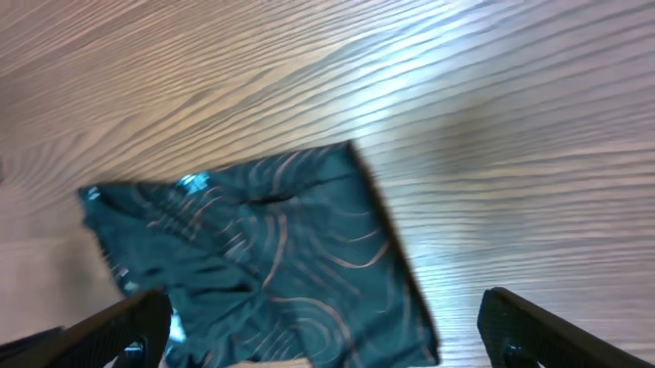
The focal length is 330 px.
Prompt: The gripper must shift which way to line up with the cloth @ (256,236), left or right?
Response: It's left for the cloth @ (256,236).

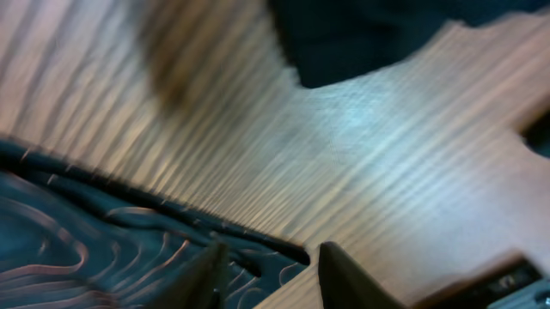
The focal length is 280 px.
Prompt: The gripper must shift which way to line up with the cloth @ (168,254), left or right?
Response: It's left for the cloth @ (168,254).

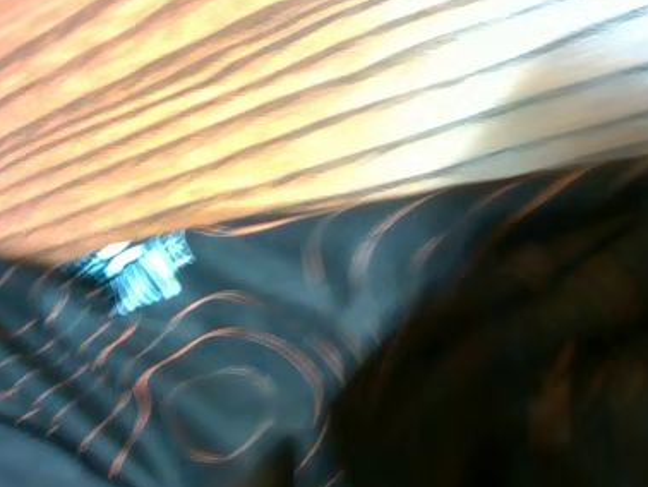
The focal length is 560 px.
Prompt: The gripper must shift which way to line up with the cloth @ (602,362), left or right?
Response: It's right for the cloth @ (602,362).

